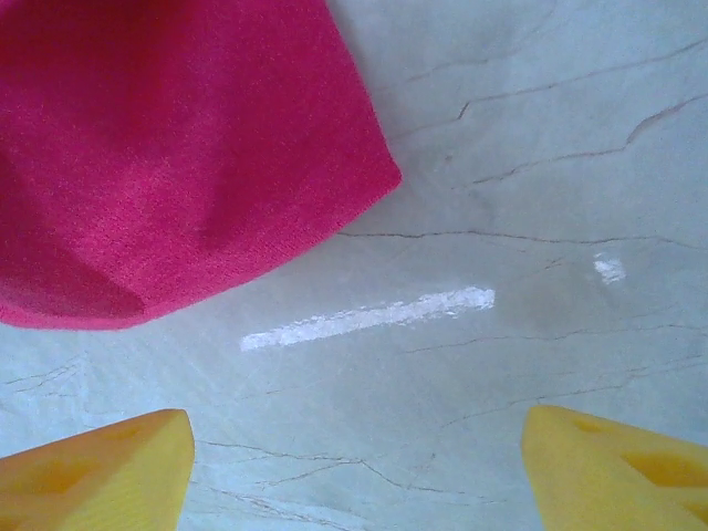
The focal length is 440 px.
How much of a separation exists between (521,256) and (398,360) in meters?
0.044

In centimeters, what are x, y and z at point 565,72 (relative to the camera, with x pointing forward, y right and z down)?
(8.7, 4.4, -3.9)

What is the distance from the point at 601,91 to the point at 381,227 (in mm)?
55

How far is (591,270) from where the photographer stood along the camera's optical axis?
103 millimetres

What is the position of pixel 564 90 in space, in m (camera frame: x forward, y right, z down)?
(0.089, 0.044, -0.036)

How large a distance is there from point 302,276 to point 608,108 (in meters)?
0.080

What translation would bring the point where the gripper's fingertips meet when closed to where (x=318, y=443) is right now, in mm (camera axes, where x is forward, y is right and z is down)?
(50, -12, 23)

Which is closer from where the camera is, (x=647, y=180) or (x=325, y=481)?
(x=647, y=180)

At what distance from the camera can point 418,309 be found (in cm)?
11.6

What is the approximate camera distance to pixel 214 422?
0.148 meters

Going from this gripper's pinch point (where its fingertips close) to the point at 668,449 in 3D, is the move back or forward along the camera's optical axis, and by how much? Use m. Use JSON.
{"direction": "back", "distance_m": 0.023}

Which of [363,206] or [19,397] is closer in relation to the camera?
[363,206]

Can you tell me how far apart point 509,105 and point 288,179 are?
1.98 inches

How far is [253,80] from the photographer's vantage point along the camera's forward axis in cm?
9.2

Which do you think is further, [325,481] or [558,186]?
[325,481]

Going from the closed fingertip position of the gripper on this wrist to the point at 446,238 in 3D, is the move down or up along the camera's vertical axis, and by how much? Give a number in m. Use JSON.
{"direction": "up", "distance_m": 0.042}

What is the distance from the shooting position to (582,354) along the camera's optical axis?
11.3 centimetres

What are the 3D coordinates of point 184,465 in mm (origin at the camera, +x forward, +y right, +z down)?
(91, -35, 42)

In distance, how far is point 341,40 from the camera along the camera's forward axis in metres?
0.090

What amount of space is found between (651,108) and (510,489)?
0.115m

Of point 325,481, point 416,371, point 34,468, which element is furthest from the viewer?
point 325,481

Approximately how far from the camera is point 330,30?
8.9 centimetres

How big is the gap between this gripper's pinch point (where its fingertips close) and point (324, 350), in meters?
0.037

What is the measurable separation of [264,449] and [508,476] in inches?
3.15

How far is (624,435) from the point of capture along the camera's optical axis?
7.4cm

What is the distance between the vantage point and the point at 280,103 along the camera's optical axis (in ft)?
0.306

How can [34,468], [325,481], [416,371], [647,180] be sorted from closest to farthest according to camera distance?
[34,468] < [647,180] < [416,371] < [325,481]
